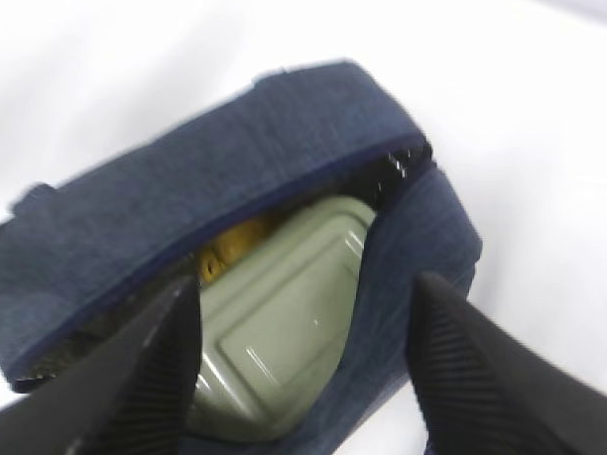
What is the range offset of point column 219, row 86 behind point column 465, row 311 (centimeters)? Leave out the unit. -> 37.7
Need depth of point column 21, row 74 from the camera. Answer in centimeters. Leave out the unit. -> 52.1
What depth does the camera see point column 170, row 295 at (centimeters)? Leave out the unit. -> 10.5
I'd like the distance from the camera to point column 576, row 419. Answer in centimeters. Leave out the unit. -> 6.5
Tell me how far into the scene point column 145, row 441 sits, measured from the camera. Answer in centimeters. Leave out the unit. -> 8.4
